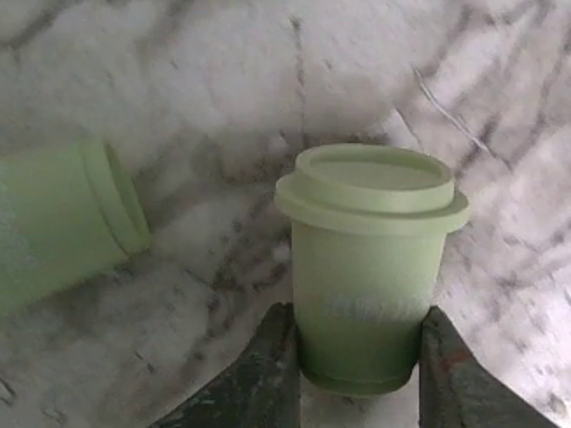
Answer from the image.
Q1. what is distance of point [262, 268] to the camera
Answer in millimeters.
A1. 153 millimeters

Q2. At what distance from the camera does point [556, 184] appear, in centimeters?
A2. 14.4 centimeters

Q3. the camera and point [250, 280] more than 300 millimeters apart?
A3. no

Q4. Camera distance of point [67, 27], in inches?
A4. 6.0 inches

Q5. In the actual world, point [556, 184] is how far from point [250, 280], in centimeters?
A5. 7.1 centimeters

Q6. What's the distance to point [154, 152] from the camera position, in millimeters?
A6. 153 millimeters

